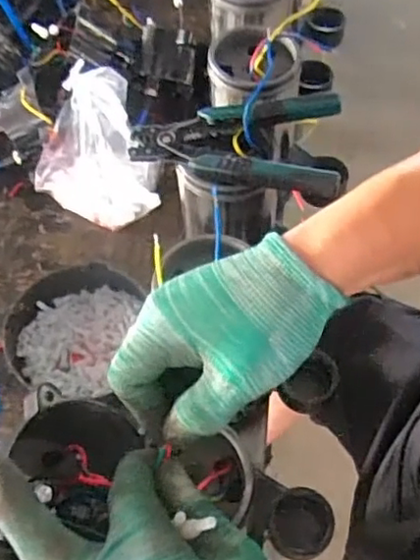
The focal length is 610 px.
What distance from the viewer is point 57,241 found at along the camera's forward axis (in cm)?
71.1

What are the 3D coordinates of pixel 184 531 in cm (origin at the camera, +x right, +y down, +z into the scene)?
(-1.2, 12.6, 30.5)

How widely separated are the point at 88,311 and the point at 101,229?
0.114 meters

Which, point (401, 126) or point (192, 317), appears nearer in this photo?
point (192, 317)

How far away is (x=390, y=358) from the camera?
1.918 ft

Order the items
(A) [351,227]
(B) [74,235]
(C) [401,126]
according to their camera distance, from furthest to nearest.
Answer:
(C) [401,126]
(B) [74,235]
(A) [351,227]

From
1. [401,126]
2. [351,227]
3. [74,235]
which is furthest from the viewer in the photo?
[401,126]

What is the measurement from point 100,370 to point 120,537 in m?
0.322

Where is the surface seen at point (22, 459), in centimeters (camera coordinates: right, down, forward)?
(-11.3, 10.9, 37.7)

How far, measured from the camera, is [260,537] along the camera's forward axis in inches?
20.04

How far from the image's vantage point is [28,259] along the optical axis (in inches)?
27.53

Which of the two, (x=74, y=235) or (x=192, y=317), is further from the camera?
(x=74, y=235)

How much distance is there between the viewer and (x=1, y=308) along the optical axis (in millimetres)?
669

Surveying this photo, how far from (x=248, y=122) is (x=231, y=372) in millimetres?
281

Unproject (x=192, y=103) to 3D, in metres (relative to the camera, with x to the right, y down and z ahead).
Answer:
(-0.019, -0.213, 0.751)

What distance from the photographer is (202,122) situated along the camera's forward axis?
1.751 feet

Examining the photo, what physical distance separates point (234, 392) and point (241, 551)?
0.262 feet

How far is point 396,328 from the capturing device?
0.614 meters

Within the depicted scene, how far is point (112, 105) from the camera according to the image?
2.225ft

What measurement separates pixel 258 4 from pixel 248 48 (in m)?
0.068

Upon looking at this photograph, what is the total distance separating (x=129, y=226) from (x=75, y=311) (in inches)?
4.82

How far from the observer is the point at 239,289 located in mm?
313

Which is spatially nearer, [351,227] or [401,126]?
[351,227]
